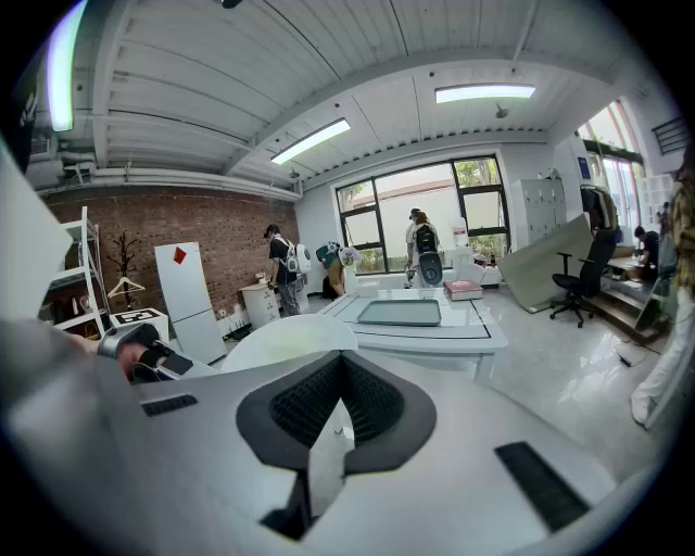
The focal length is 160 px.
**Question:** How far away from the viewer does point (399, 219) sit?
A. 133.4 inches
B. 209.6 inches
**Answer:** A

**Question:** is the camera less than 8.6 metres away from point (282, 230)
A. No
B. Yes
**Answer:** B

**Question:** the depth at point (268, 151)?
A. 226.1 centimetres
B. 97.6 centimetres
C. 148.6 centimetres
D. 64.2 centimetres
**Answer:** A

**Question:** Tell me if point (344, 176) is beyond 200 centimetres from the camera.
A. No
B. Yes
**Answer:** B

